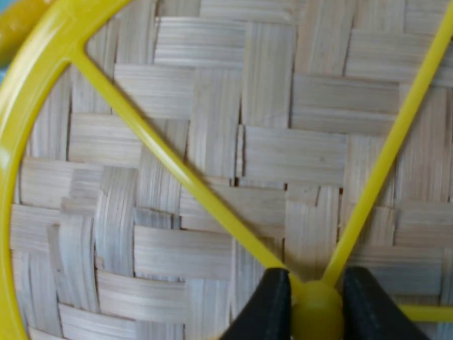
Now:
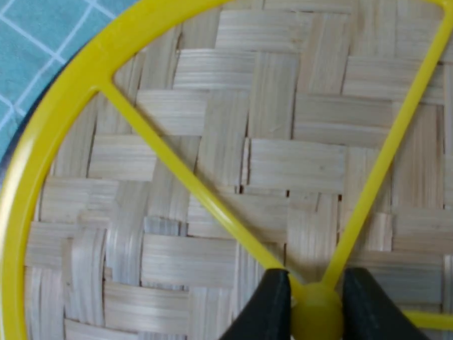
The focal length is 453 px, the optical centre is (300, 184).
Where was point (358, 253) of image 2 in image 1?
moved
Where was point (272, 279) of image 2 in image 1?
on the gripper
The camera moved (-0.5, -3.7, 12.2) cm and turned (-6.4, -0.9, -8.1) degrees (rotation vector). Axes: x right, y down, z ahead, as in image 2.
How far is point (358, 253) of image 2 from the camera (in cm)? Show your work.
In image 1: it moved, so can't triangulate
Depth ~ 11.8 cm
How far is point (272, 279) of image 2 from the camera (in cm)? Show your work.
In image 1: it moves with the camera, so can't triangulate
Depth ~ 10.7 cm
